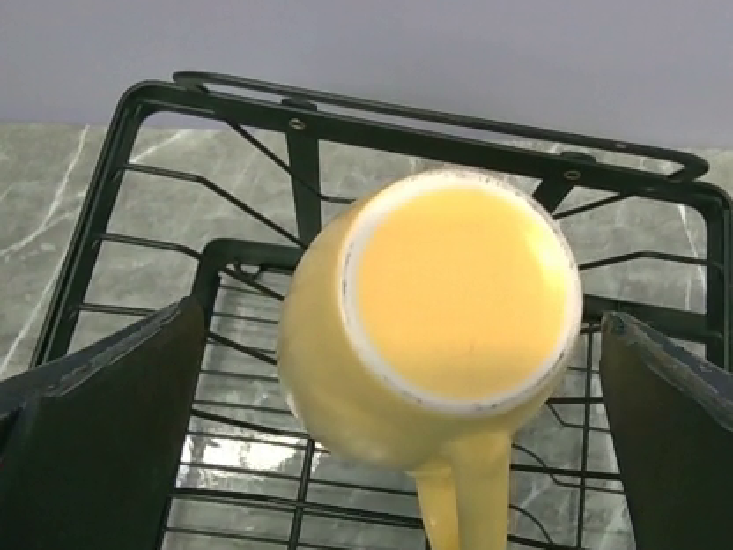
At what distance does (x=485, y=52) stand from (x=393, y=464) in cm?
30.0

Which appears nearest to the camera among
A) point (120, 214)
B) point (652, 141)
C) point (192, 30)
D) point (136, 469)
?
point (136, 469)

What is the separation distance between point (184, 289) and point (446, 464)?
1.068ft

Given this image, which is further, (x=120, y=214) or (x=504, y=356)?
(x=120, y=214)

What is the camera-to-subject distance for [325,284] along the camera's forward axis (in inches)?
6.13

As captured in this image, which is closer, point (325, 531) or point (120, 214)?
point (325, 531)

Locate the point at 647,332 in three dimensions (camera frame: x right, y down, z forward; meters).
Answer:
(0.052, 0.011, 0.124)

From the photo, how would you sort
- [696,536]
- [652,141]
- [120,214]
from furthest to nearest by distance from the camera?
[652,141], [120,214], [696,536]

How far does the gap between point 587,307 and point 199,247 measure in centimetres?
25.2

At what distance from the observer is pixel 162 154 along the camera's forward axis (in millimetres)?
479

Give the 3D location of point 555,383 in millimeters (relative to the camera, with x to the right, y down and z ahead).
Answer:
(43, 25, 155)

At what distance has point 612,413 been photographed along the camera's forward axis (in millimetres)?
135

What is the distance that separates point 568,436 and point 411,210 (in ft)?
1.035

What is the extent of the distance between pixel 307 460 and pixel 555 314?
295 mm

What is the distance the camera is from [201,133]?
0.484 m

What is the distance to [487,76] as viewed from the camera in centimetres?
42.7

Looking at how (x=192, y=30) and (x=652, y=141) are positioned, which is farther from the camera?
(x=652, y=141)

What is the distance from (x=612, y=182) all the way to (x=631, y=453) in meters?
0.130

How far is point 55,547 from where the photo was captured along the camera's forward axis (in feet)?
0.321

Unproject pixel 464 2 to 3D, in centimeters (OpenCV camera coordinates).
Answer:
(5.2, -14.6, 36.0)

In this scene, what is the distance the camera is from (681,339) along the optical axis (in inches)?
16.98

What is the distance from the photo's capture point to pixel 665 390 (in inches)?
4.09

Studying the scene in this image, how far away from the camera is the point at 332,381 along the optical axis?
0.160 m
